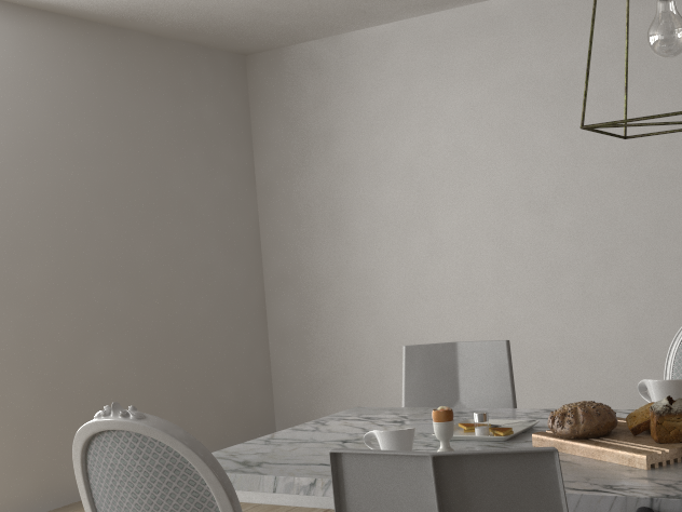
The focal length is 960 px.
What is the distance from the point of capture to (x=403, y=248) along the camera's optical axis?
544cm

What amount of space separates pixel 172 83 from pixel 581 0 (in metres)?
2.27

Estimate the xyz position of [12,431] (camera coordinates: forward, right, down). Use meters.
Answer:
(4.39, -1.48, 0.79)

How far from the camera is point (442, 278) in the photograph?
17.4 ft

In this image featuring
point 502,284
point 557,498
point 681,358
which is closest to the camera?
point 557,498

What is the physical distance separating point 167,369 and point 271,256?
3.53ft

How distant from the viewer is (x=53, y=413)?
4585 millimetres

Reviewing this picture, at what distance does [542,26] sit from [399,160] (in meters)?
1.08

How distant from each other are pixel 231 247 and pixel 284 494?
12.3ft

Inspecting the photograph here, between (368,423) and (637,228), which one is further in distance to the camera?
(637,228)

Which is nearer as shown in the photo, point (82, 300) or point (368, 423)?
point (368, 423)

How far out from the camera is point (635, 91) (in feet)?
15.4

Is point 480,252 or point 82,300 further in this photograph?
point 480,252

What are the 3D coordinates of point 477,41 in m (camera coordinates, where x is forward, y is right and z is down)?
(5.14, 0.73, -1.15)

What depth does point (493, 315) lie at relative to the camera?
5143 millimetres

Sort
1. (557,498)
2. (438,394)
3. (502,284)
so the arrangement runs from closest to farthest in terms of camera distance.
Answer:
(557,498)
(438,394)
(502,284)

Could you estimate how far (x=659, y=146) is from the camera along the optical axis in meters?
4.62

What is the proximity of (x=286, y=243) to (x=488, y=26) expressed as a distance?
1.78 metres

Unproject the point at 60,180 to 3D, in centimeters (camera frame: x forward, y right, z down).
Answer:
(473, -136, -36)

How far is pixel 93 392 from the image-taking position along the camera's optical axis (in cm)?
480

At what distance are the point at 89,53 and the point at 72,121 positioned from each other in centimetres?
38

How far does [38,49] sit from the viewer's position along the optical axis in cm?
468

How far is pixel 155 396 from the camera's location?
16.9ft
